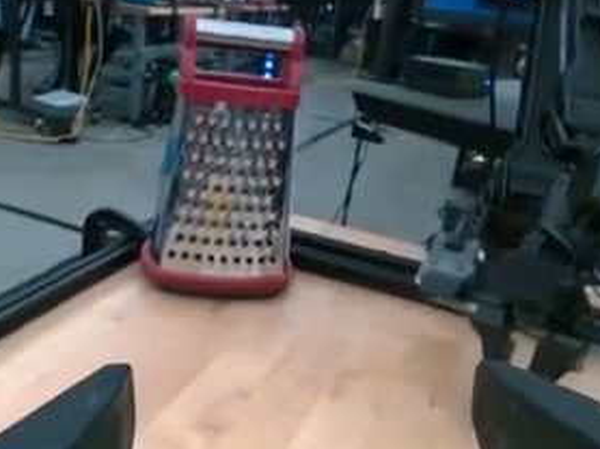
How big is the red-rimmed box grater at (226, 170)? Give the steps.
Physical size ≈ 25.2 cm
Opposite edges: (213, 295), (243, 25)
Apparent size = √((243 - 213)² + (295 - 25)²) = 272 px
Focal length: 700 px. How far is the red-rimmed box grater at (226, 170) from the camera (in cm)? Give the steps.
Distance = focal length × physical size / apparent size = 700 × 25.2 / 272 = 64.9 cm
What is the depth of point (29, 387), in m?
0.51
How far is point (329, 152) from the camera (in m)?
4.19
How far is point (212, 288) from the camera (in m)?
0.68
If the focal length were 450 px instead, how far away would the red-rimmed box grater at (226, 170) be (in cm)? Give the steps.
Distance = focal length × physical size / apparent size = 450 × 25.2 / 272 = 41.7 cm
